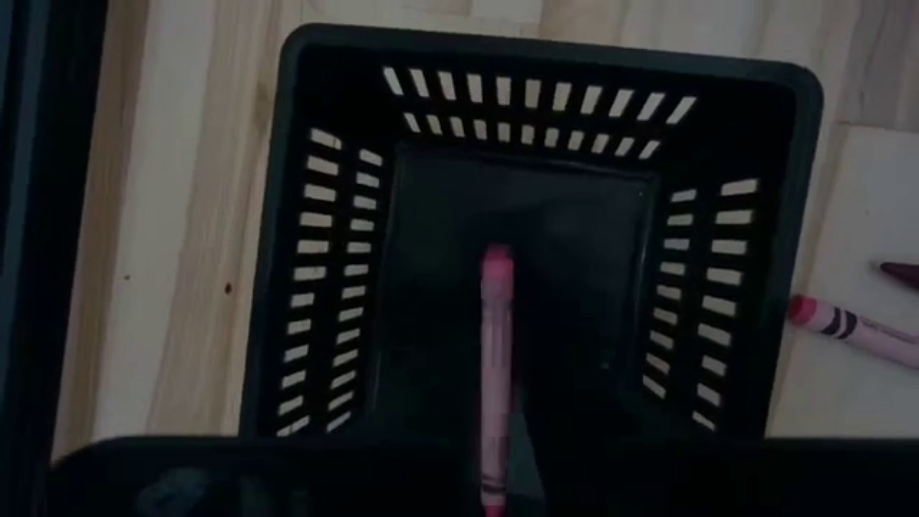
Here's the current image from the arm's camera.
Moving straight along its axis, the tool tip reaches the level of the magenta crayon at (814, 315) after 3 cm.
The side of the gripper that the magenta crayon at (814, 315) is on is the right.
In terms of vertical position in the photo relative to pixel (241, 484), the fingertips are further up.
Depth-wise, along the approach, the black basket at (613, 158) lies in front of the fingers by 4 cm.
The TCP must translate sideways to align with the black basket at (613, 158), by 3 cm right.
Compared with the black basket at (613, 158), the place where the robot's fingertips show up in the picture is lower.
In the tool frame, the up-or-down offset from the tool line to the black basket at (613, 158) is 4 cm up.
